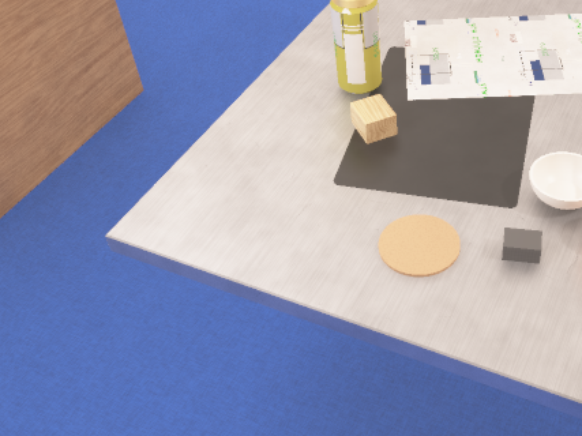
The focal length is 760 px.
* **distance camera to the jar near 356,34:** 995 millimetres.
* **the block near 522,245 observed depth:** 805 millimetres.
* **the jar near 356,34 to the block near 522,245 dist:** 370 millimetres.
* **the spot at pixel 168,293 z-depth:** 1737 millimetres.
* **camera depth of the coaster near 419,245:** 849 millimetres.
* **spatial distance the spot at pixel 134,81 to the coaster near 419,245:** 1588 millimetres.
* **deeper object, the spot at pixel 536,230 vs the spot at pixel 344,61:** The spot at pixel 344,61.
